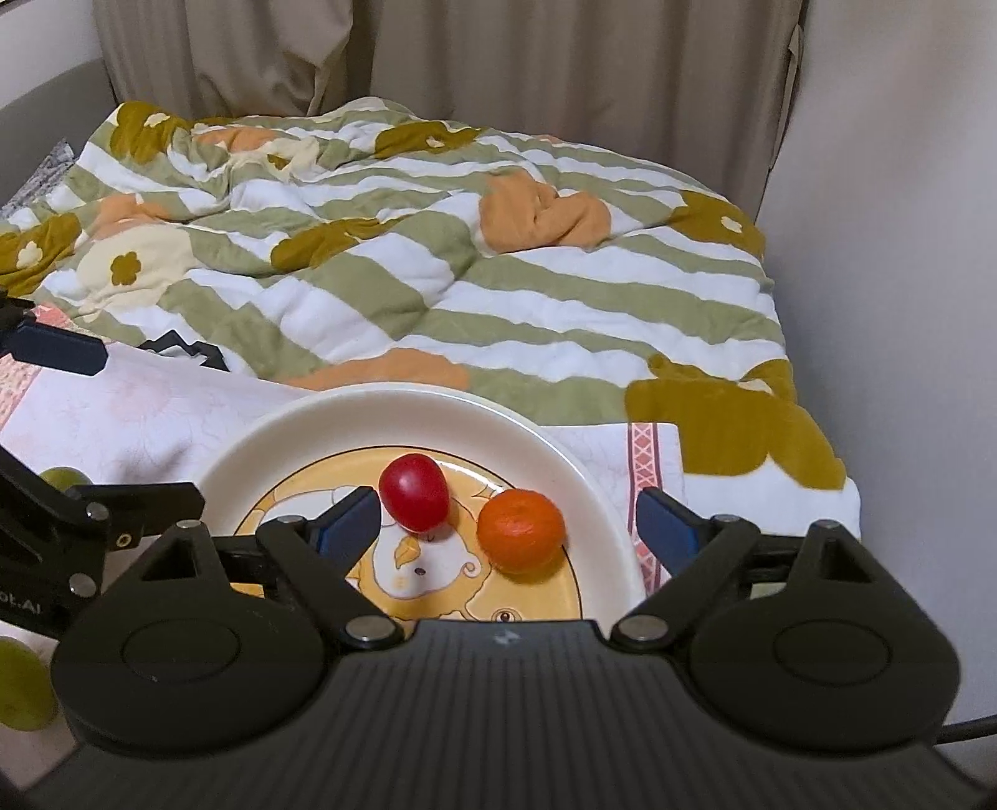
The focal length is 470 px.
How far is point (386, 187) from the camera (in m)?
0.770
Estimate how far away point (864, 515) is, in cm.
51.1
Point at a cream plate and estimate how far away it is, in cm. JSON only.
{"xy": [569, 482], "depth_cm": 19.7}
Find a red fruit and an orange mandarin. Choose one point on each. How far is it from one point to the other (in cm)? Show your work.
Red fruit: at (415, 493), depth ≈ 19.1 cm
Orange mandarin: at (521, 530), depth ≈ 17.7 cm
Gap across the image ≈ 4.6 cm
Depth gap = 19.1 - 17.7 = 1.4 cm
Straight-line distance = √(gap across the image² + depth gap²) = √(4.6² + 1.4²) = 4.8 cm
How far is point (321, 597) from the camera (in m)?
0.064
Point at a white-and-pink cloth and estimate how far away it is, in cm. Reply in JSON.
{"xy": [125, 412], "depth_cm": 22.9}
